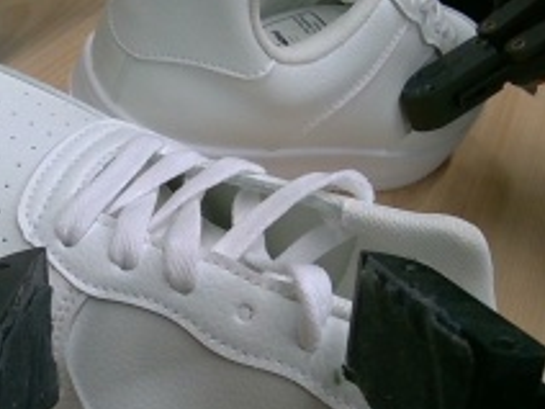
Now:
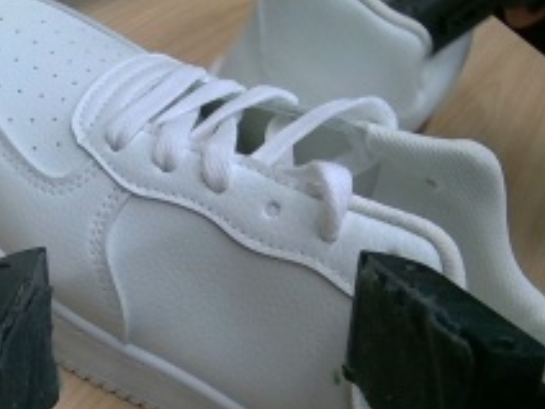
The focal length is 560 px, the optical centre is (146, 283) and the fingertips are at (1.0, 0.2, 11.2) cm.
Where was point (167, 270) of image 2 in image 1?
[133, 376]
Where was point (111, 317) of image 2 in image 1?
out of view
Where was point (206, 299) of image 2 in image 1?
[179, 405]
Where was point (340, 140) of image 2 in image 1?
[313, 217]
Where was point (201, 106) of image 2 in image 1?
[160, 186]
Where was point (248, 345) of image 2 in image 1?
out of view
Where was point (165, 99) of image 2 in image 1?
[121, 180]
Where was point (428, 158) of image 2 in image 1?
[408, 235]
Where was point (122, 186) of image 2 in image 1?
[77, 287]
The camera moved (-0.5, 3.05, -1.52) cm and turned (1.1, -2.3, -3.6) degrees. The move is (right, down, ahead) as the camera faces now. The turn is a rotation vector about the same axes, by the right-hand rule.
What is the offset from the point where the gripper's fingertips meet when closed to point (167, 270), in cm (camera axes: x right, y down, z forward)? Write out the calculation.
Match in image 1: (133, 376)
Lens distortion: small
Corrected for the turn = (133, 376) rotated by (-1.1, 2.3, 3.6) degrees = (149, 387)
Disparity in y = 387 - 270 = 117 px
Pixels from centre = 387 - 283 = 104 px
Depth = (focal length * move down - pixels from centre * move ahead) / disparity = (560 * 3.05 - 104 * (-1.52)) / 117 = (1708 - (-158.08)) / 117 = 1866.08 / 117 = 15.9 cm
Right of the camera = (x - centre x) * depth / focal length = (167 - 146) * 15.9 / 560 = 0.6 cm
Down from the camera = (y - centre y) * depth / focal length = (270 - 283) * 15.9 / 560 = -0.4 cm
From the fingertips = (right, down, depth) - fingertips = (0.6, -0.4, 15.9) - (1.0, 0.2, 11.2) = (-0.4, -0.6, 4.7) cm
If I closed now, would that point be between the fingertips? no
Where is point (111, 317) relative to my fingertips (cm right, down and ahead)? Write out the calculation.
Match in image 1: out of view, so can't triangulate
Estimated depth ~ 16.8 cm
Right of the camera = (x - centre x) * depth / focal length = (111 - 146) * 16.8 / 560 = -1.1 cm
Down from the camera = (y - centre y) * depth / focal length = (317 - 283) * 16.8 / 560 = 1.0 cm
From the fingertips = (right, down, depth) - fingertips = (-1.1, 1.0, 16.8) - (1.0, 0.2, 11.2) = (-2.1, 0.8, 5.6) cm
If I closed now, would that point be between the fingertips? no
